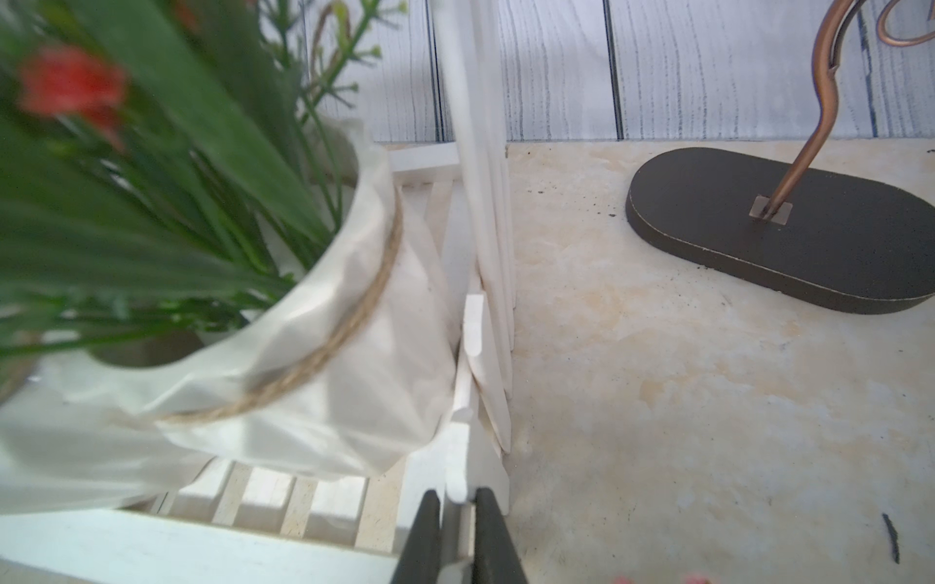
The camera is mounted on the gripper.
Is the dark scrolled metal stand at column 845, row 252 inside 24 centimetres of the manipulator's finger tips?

Nope.

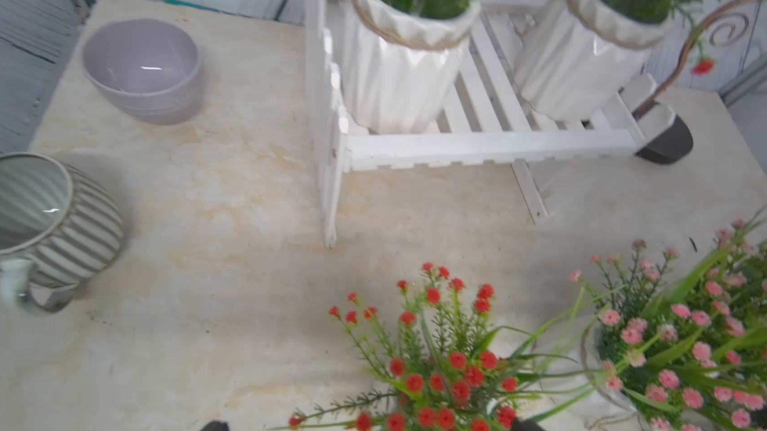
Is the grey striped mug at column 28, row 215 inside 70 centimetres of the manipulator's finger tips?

Yep.

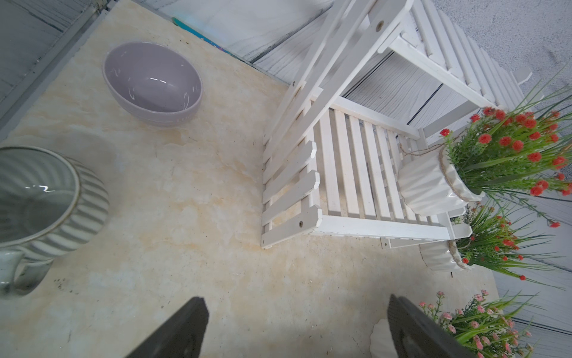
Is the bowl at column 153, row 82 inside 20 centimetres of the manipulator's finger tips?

Nope.

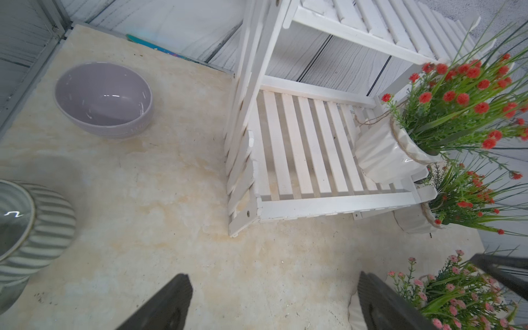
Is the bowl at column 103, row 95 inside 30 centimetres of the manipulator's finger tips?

Nope.

